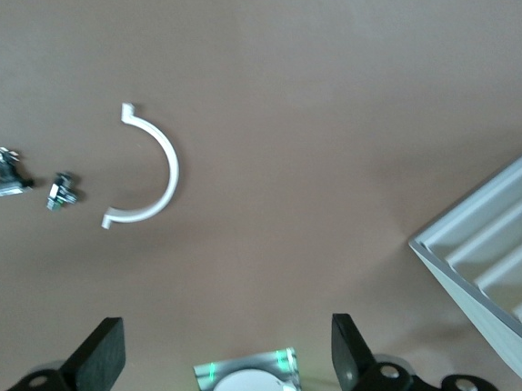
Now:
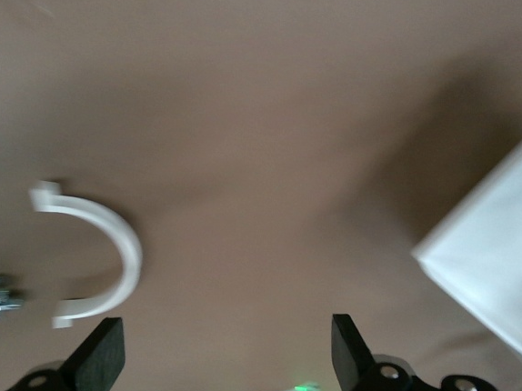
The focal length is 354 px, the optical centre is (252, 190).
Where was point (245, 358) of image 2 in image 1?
[239, 305]
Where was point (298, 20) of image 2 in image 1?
[325, 22]
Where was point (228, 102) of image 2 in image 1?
[269, 70]
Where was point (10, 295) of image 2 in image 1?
[70, 192]
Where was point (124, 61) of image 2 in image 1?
[205, 27]
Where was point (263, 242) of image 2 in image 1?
[274, 190]
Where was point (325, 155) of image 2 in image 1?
[331, 126]
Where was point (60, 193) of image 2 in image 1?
[134, 114]
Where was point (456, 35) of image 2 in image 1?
[434, 53]
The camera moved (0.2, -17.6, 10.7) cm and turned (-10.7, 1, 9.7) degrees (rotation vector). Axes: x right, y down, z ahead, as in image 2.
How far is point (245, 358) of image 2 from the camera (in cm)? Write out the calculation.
In image 1: (239, 305)
Lens distortion: small
With the camera's turn undone = (239, 305) rotated by (10.7, -1, -9.7) degrees = (247, 237)
Parallax in y = 237 - 358 = -121 px
Pixels from centre = 237 - 190 = 47 px
Depth = (focal length * move down - pixels from centre * move ahead) / parallax = (354 * (-17.6) - 47 * 10.7) / (-121) = (-6230.4 - 502.9) / (-121) = -6733.3 / (-121) = 55.6 cm
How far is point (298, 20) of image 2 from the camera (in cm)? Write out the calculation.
In image 1: (325, 22)
Lens distortion: small
With the camera's turn undone = (325, 22) rotated by (10.7, -1, -9.7) degrees = (288, -78)
Parallax in y = -78 - 20 = -98 px
Pixels from centre = -78 - 190 = -268 px
Depth = (focal length * move down - pixels from centre * move ahead) / parallax = (354 * (-17.6) - (-268) * 10.7) / (-98) = (-6230.4 - (-2867.6)) / (-98) = -3362.8 / (-98) = 34.3 cm
